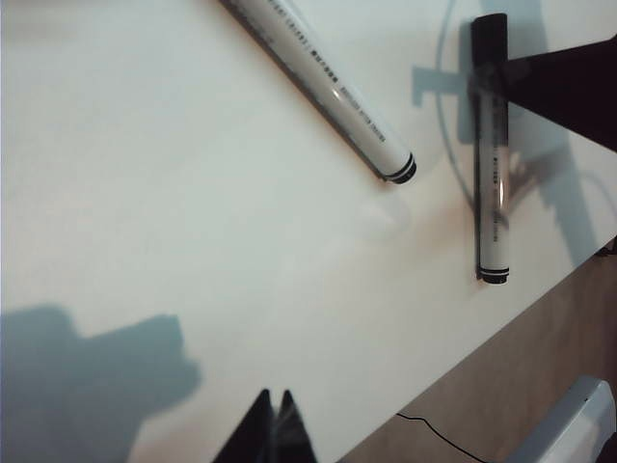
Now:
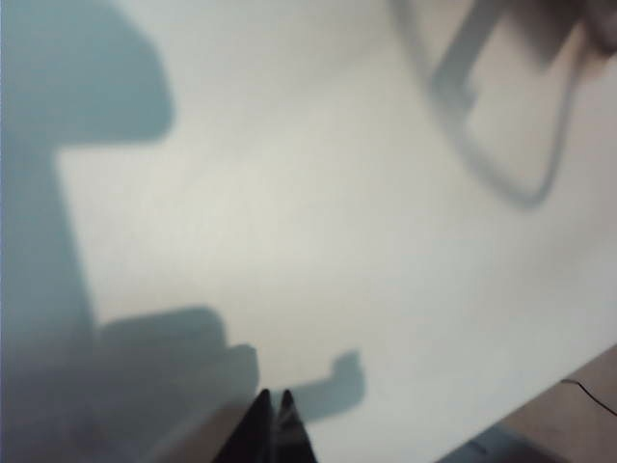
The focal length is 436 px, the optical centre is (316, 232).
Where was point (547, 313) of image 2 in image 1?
[358, 376]
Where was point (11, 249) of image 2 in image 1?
out of view
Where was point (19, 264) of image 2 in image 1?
out of view
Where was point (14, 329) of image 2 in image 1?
out of view
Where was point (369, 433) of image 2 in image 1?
out of view
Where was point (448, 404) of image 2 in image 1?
out of view
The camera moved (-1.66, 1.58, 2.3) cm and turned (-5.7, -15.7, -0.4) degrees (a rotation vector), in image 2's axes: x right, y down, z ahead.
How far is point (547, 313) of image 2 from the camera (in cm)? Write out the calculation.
Same point in image 1: (358, 376)
Lens distortion: small
Corrected for the turn = (358, 376) rotated by (5.7, 15.7, 0.4) degrees = (481, 338)
Disparity in x = 481 - 547 = -66 px
Pixels from centre = 481 - 316 = 165 px
Depth = (focal length * move right - pixels from centre * move ahead) / disparity = (436 * (-1.66) - 165 * 2.3) / (-66) = (-723.76 - 379.5) / (-66) = -1103.26 / (-66) = 16.7 cm
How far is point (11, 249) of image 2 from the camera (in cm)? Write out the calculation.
Same point in image 1: out of view, so can't triangulate
Estimated depth ~ 9.3 cm
